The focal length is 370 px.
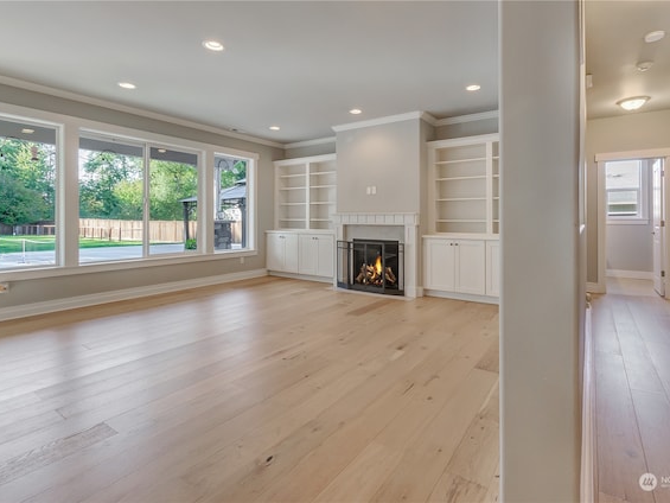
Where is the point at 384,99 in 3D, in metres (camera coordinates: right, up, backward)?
(0.65, 1.98, -4.78)

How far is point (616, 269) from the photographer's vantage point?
7.03m

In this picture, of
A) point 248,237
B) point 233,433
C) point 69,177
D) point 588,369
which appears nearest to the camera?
point 233,433

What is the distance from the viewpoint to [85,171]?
16.7 ft

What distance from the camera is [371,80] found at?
13.6 feet

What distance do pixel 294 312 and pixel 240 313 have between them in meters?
0.63

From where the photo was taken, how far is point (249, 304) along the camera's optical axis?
16.1 feet

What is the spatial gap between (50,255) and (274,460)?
460 cm

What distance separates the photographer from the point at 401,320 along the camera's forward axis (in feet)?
13.3

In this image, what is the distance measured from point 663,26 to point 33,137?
21.4 ft

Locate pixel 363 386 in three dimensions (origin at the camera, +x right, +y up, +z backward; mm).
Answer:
(188, -876, -2407)

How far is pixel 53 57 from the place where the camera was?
12.1ft

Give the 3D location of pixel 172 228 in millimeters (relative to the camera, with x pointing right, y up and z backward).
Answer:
(-2620, 375, -6087)

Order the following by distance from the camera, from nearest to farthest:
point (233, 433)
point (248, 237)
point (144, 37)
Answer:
point (233, 433), point (144, 37), point (248, 237)

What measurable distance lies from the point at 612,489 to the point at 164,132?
635 cm

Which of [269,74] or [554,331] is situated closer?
[554,331]

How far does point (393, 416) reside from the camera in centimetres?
202

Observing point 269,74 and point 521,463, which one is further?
point 269,74

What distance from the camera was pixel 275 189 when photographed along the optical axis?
7.61m

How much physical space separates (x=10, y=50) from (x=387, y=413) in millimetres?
4573

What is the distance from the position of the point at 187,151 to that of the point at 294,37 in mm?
3651

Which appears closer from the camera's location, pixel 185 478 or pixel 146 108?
pixel 185 478

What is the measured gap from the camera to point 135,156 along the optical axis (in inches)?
221
